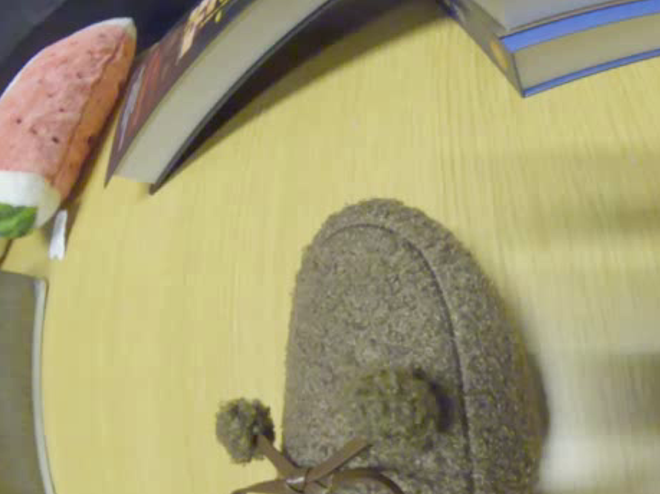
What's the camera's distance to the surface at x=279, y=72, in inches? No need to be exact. Roughly 13 inches
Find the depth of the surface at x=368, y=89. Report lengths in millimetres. Roughly 271 millimetres
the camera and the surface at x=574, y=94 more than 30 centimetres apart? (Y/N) N
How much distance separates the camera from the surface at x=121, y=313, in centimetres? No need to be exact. Roughly 31 centimetres
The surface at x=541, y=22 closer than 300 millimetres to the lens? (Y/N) Y
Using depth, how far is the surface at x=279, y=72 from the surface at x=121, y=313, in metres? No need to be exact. Roughly 0.22 metres
